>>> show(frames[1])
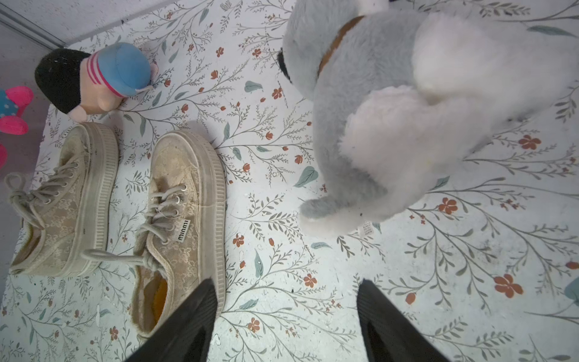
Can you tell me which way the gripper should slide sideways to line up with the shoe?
Left
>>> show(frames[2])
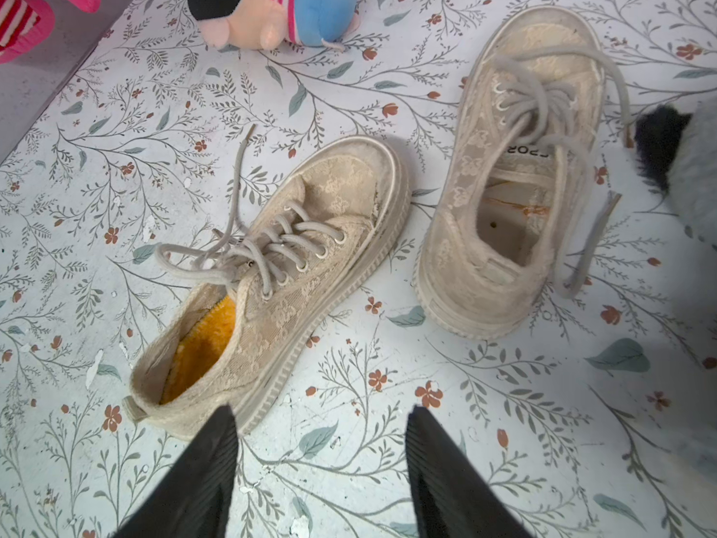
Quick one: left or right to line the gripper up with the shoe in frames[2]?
Right
